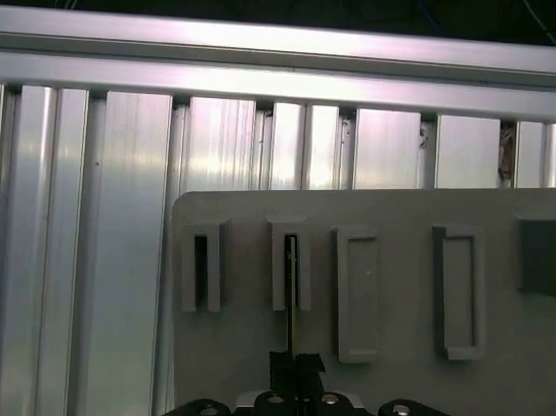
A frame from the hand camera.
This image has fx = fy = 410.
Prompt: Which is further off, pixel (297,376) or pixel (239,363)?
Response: Pixel (239,363).

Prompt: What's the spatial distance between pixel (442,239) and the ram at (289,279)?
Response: About 7.1 cm.

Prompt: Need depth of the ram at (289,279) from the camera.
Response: About 16.9 cm.

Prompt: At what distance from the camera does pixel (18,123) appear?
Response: About 18.9 cm.

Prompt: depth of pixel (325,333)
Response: About 18.3 cm.

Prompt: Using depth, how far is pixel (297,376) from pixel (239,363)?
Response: About 5.4 cm.

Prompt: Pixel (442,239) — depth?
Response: About 18.2 cm.

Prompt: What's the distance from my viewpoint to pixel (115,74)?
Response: About 19.1 cm.

